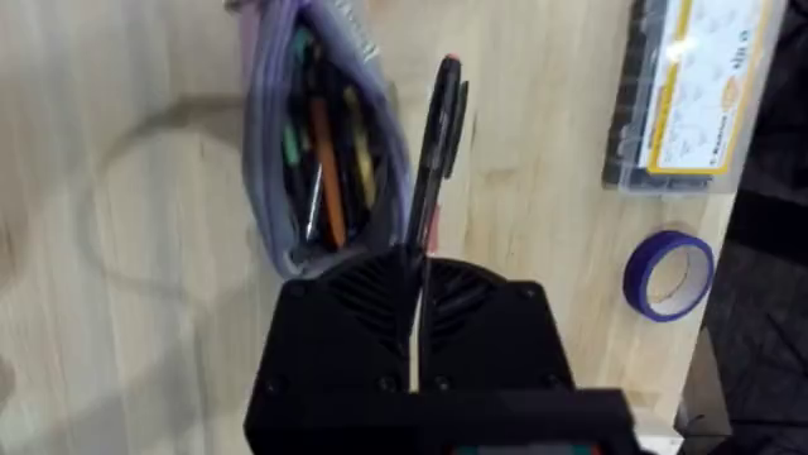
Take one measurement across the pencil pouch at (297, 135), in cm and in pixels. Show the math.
Real size ≈ 9.3 cm
Edge pixels: (243, 152), (392, 106)
Apparent size = sqrt((392 - 243)^2 + (152 - 106)^2) = 156 px
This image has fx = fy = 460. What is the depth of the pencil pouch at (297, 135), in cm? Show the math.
Distance = focal length * real size / apparent size = 460 * 9.3 / 156 = 27.4 cm
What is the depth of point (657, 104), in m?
0.390
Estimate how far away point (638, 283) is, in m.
0.467
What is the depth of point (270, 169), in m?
0.284
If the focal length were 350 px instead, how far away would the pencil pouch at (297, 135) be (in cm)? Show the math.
Distance = focal length * real size / apparent size = 350 * 9.3 / 156 = 20.9 cm
